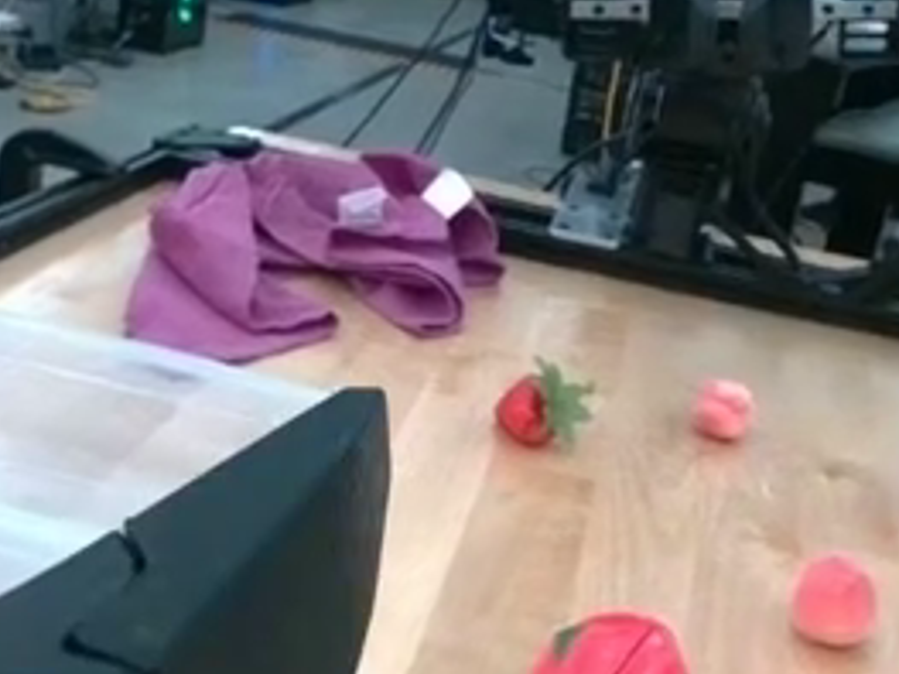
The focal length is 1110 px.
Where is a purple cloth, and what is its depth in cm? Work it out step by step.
Location: (247, 227)
Endpoints: (140, 272), (492, 223)
Span in the image = sqrt((492 - 140)^2 + (272 - 223)^2) = 355 px
True span: about 21.5 cm
Depth = focal length * true span / span in the image = 1110 * 21.5 / 355 = 67.2 cm
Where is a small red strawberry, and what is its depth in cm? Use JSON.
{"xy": [541, 412], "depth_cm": 51.8}
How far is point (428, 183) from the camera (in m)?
0.73
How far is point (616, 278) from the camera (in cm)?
76.6
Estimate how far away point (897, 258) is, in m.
0.77
